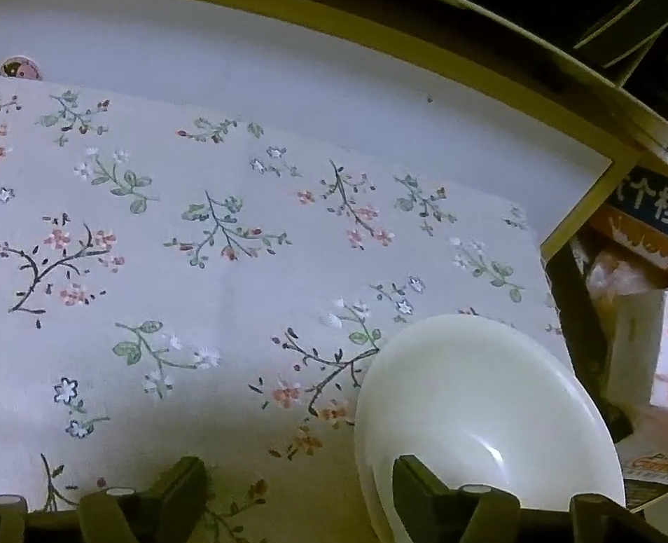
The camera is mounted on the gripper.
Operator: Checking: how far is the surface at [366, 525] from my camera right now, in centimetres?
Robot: 16.7cm
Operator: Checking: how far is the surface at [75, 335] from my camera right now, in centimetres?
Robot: 17.0cm
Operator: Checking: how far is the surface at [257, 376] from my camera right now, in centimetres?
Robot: 19.0cm
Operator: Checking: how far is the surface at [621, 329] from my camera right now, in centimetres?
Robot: 39.9cm
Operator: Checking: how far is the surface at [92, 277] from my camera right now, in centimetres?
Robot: 18.9cm
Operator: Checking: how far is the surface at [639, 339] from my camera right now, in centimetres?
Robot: 37.1cm
